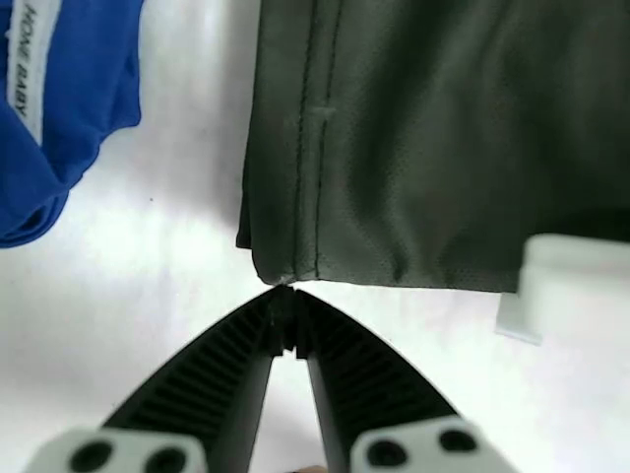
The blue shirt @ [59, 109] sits 0.12 m from the camera.
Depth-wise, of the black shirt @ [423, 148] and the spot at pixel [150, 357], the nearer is the black shirt @ [423, 148].
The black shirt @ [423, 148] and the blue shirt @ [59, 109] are 0.10 m apart.
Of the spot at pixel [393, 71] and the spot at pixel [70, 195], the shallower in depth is the spot at pixel [393, 71].
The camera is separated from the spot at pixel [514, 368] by 0.18 m.
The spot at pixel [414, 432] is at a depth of 0.08 m.
